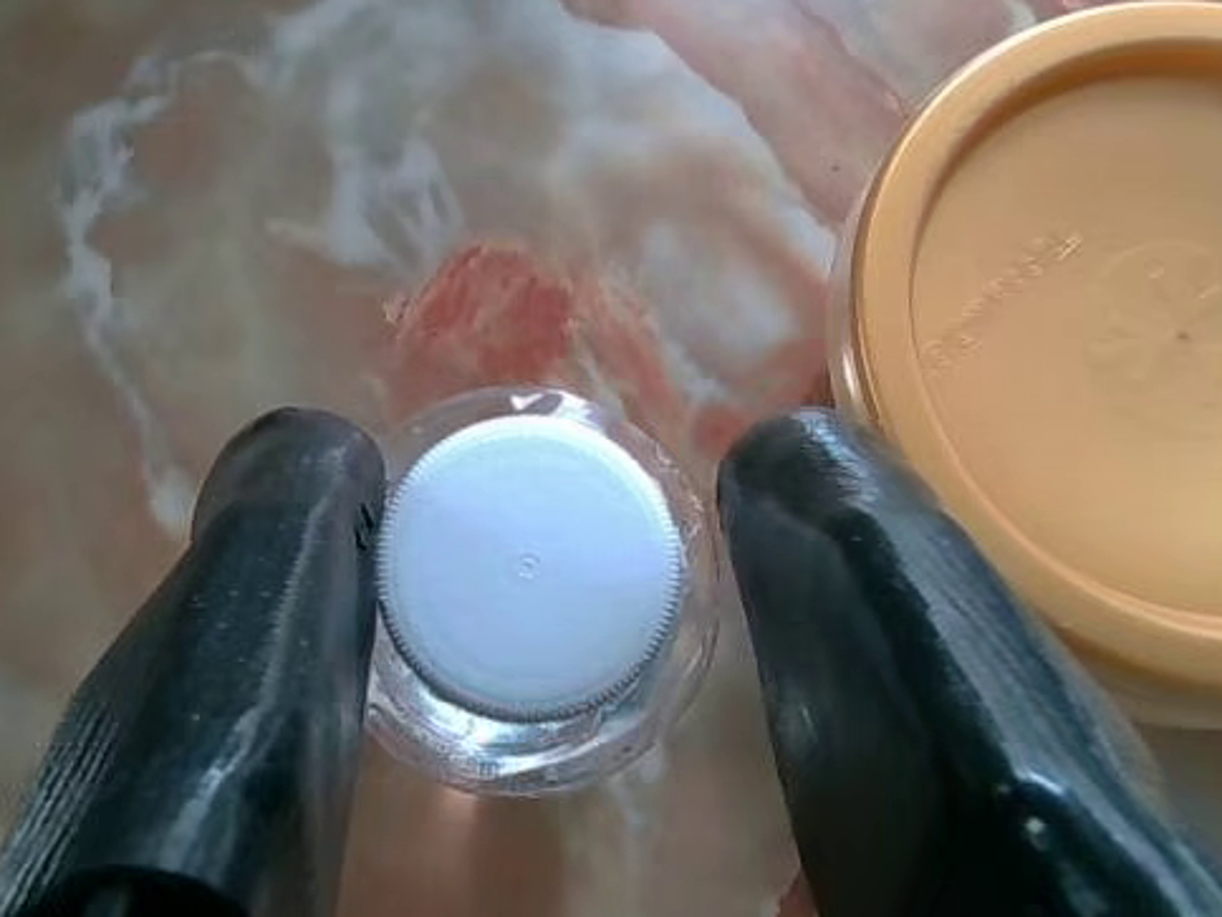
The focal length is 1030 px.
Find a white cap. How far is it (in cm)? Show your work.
Location: (531, 551)
Opposite edges: (379, 567), (685, 567)
Span in the image = 685 - 379 = 306 px
True span ~ 2.8 cm
Distance = focal length * true span / span in the image = 1030 * 2.8 / 306 = 9.4 cm
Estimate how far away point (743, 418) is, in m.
0.23
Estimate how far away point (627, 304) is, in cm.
23.4
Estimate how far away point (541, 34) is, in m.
0.25
